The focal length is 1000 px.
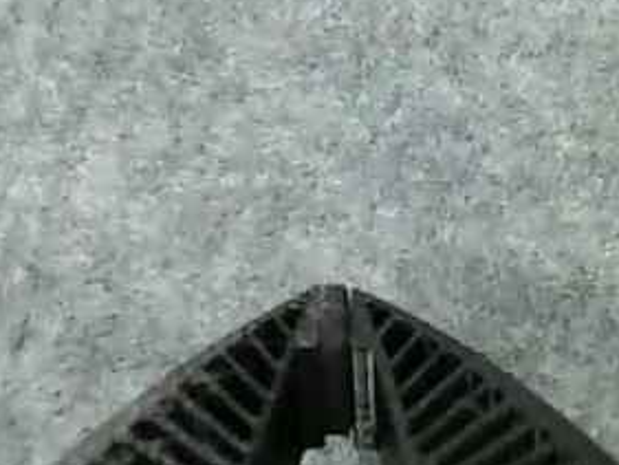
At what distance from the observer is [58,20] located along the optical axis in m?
0.153

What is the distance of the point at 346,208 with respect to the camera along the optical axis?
14.6cm

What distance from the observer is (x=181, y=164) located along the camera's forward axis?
0.488 feet

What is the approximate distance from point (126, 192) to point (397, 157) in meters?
0.040

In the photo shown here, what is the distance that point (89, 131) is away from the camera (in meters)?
0.151

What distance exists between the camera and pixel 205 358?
116mm

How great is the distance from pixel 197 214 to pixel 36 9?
4.0cm

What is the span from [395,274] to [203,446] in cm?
5.1

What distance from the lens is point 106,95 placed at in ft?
0.495

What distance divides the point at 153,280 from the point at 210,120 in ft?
0.081

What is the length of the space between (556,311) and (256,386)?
0.051 m

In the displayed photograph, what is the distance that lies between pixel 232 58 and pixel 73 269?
38 mm

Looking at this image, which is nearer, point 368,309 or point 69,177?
point 368,309

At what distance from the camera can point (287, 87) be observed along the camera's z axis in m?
0.148

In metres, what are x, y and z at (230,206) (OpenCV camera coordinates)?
(-0.012, -0.004, 0.147)

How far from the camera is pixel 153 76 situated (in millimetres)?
150

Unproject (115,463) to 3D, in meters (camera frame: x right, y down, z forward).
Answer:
(-0.018, 0.022, 0.099)

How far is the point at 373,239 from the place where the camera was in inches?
5.72

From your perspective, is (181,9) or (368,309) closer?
(368,309)

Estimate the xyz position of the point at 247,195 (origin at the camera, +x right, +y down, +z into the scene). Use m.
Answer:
(-0.009, -0.006, 0.147)
